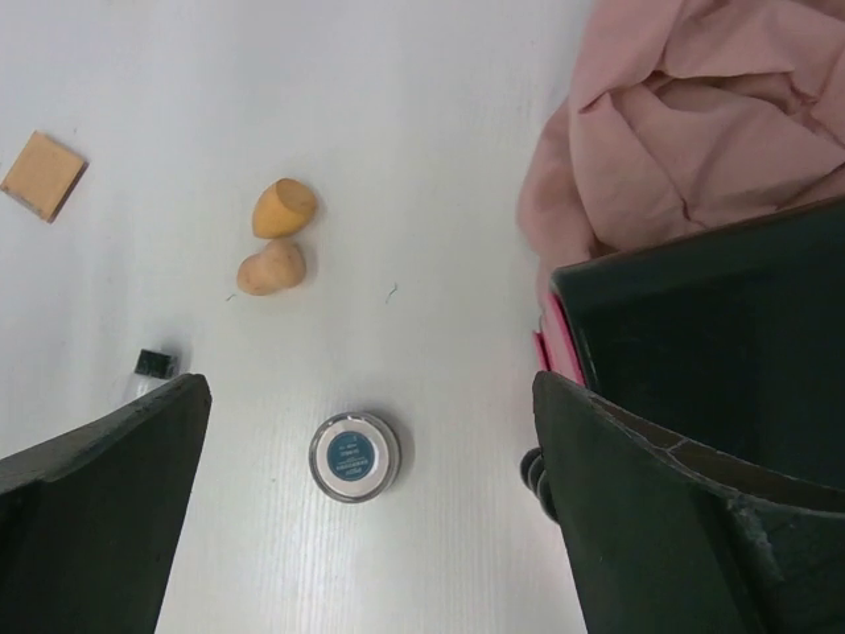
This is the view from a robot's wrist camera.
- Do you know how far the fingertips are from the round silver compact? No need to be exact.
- 11 inches
